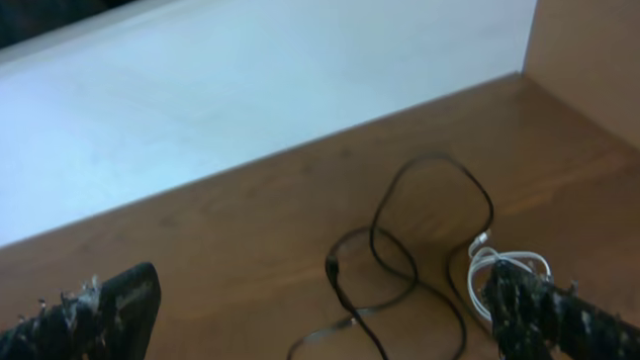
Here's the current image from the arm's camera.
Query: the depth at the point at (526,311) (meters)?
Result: ~0.076 meters
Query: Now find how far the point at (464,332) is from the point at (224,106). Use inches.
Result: ~22.3 inches
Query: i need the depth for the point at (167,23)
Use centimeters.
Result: ~54.3 centimeters
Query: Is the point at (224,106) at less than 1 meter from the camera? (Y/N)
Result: Y
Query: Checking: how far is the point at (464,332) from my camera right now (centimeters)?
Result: ~43.0 centimeters
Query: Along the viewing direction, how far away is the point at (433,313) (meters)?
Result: ~0.457 meters
